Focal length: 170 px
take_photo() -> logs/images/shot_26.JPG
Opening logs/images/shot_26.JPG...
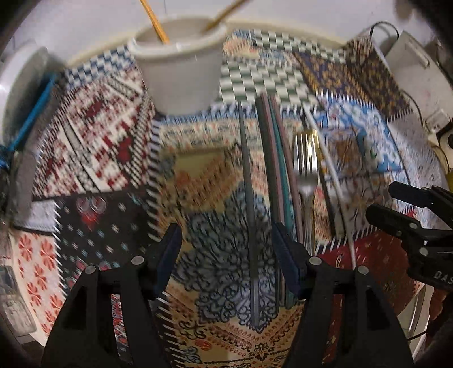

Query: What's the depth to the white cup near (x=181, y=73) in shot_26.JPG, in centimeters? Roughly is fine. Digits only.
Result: 12
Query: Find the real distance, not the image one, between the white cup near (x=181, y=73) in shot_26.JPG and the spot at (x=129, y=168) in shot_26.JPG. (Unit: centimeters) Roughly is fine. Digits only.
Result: 10
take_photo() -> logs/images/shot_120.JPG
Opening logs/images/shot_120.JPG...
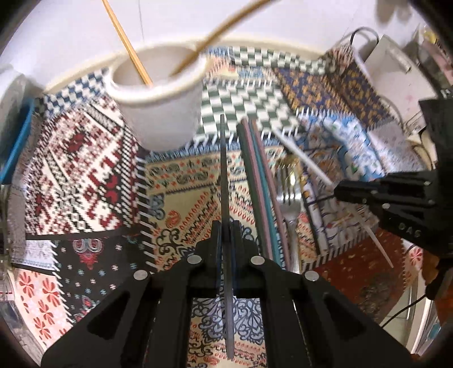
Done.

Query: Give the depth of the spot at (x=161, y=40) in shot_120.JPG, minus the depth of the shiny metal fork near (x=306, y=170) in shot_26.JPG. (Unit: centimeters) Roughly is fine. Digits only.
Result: 5
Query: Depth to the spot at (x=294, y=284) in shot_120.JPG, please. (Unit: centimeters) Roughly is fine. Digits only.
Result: 6
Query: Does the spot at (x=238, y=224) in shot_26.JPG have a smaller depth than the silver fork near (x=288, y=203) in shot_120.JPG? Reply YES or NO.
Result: YES
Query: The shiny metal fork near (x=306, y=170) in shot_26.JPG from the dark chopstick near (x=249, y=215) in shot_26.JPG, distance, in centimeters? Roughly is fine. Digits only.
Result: 7
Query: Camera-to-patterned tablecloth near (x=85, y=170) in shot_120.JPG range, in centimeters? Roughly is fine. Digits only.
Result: 16
